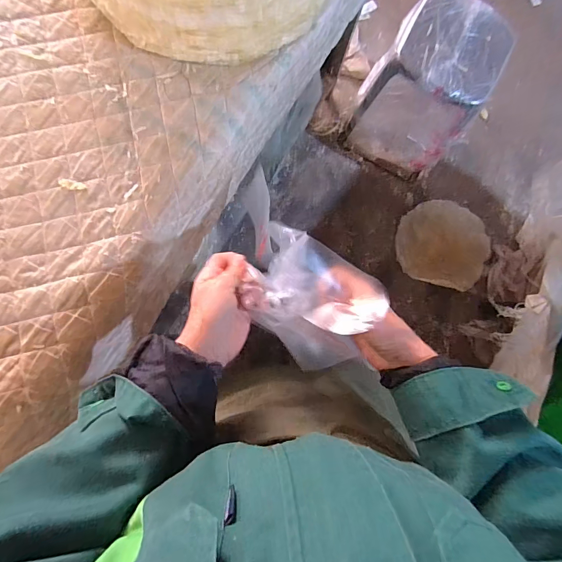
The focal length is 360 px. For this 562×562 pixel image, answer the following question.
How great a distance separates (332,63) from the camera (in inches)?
47.06

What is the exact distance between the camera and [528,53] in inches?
60.78

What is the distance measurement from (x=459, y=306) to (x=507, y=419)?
1.239 meters

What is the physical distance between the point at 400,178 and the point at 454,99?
0.489 meters

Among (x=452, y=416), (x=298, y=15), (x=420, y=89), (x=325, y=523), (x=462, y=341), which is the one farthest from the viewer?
(x=462, y=341)

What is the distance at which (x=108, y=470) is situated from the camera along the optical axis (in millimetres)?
281

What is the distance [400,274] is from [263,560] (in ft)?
4.437

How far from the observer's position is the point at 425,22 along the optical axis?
928 millimetres

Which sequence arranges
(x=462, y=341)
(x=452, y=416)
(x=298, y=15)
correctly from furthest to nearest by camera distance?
(x=462, y=341) → (x=298, y=15) → (x=452, y=416)

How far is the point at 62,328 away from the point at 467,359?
55.53 inches

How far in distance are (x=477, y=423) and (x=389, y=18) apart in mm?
1650

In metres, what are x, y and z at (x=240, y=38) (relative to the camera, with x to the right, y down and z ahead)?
(-0.057, -0.336, 0.484)

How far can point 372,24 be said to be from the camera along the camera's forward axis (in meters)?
1.427

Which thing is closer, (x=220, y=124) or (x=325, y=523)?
(x=325, y=523)

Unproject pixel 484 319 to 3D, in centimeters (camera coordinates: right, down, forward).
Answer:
(79.6, 14.7, 142.4)

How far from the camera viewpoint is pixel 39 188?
1.607 feet

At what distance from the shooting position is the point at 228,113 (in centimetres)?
51.0

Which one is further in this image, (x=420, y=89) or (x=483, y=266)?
(x=483, y=266)

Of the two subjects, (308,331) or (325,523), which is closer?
(325,523)

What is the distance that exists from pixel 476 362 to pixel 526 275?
375 mm

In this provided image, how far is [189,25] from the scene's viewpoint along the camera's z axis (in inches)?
17.73

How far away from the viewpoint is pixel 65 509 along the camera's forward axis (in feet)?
0.849

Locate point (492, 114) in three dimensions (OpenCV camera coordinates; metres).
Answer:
(0.902, -0.714, 1.517)
